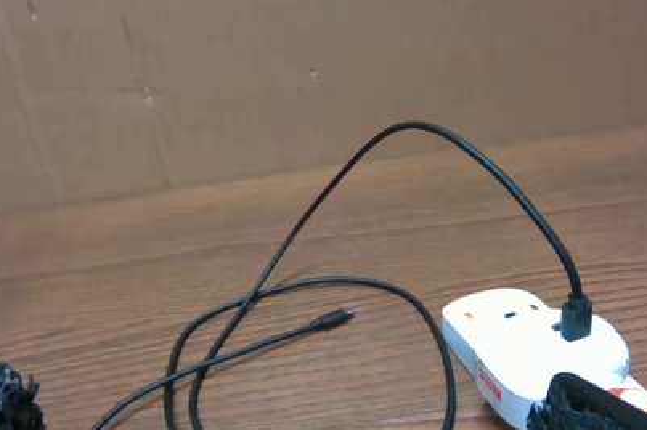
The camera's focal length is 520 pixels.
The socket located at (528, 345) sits 25.9 cm from the camera.
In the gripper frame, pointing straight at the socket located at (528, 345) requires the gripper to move down.
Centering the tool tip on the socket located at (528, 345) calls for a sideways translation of 11.8 cm right.
